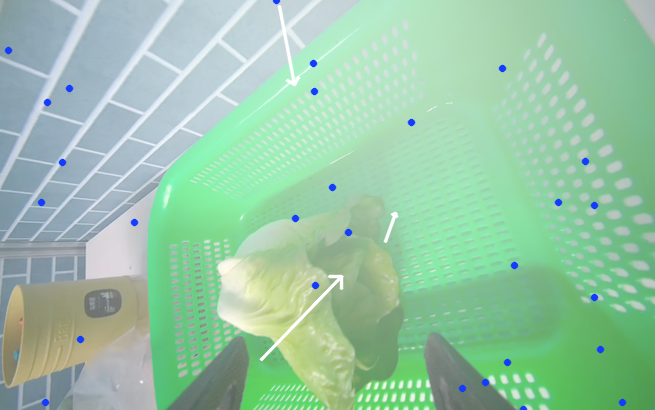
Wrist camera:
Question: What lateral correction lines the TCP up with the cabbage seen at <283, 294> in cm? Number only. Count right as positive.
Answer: -3.1

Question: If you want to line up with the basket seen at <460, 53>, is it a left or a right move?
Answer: right

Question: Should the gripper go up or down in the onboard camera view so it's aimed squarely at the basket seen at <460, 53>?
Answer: up

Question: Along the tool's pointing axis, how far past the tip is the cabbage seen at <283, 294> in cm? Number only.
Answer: 4.8

